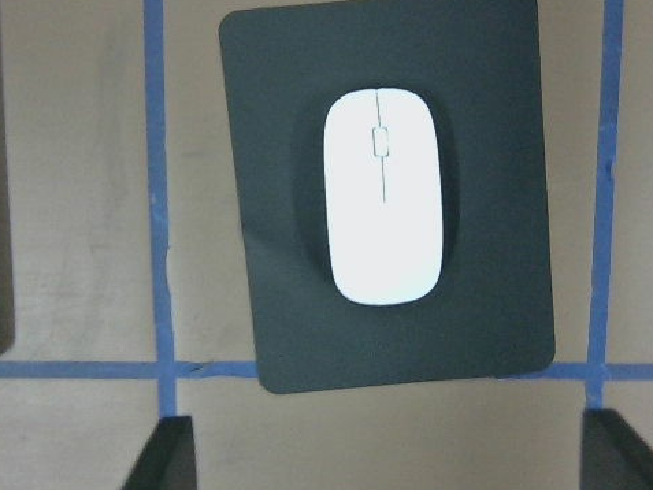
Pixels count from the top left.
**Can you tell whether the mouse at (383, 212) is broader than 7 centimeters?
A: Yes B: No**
B

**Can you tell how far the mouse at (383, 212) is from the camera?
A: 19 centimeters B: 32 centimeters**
B

